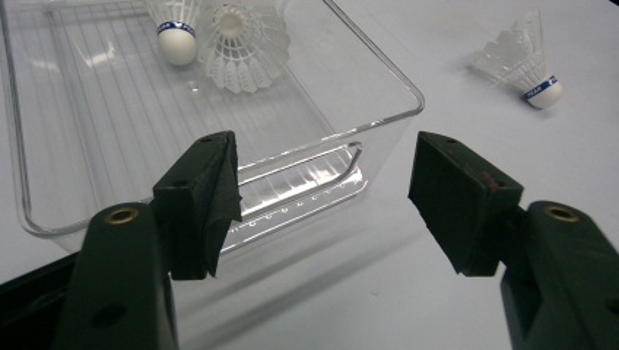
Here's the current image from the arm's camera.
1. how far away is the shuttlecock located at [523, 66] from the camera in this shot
About 0.271 m
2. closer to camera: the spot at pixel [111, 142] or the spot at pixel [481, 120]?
The spot at pixel [111, 142]
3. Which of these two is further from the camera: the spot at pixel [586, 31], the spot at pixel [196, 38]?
The spot at pixel [586, 31]
